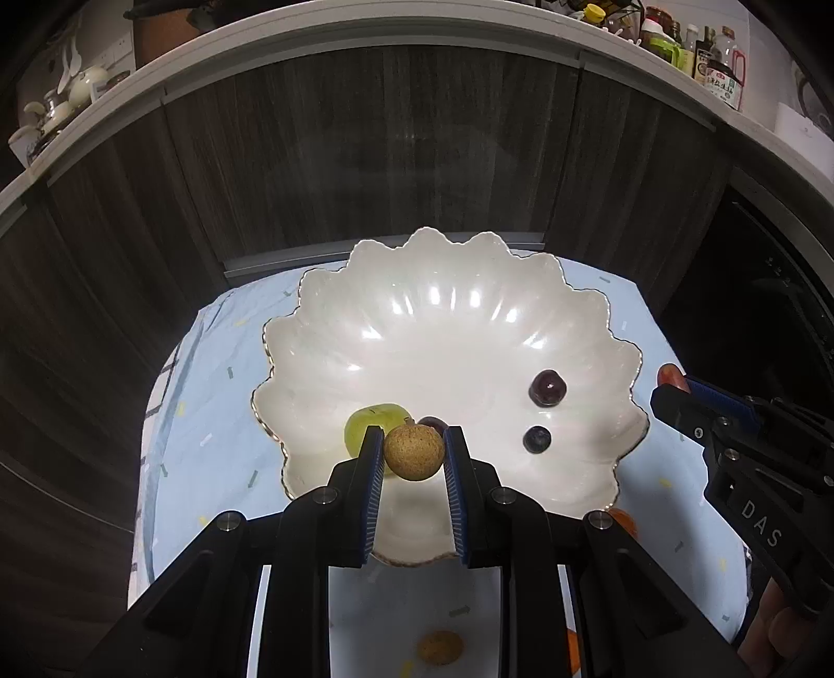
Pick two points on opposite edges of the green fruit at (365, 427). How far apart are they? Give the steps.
Real size ~ 4.3 cm
Endpoints: (344, 442), (399, 405)
Size in pixels = sqrt((399 - 344)**2 + (442 - 405)**2) = 66 px
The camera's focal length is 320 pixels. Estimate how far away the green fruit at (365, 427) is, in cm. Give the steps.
Depth = focal length * real size / size in pixels = 320 * 4.3 / 66 = 20.8 cm
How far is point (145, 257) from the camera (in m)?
0.421
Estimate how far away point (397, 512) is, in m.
0.192
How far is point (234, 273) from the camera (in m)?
0.494
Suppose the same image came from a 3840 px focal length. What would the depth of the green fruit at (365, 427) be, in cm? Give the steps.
Depth = focal length * real size / size in pixels = 3840 * 4.3 / 66 = 250.2 cm
